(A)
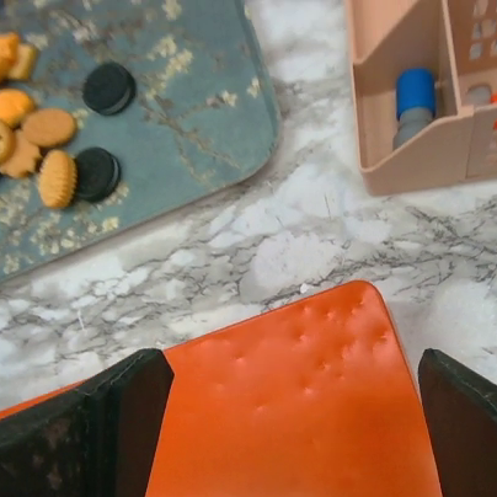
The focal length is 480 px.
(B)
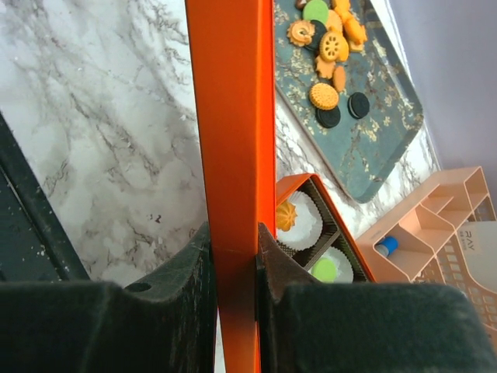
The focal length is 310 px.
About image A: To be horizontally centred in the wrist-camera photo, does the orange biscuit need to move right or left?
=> right
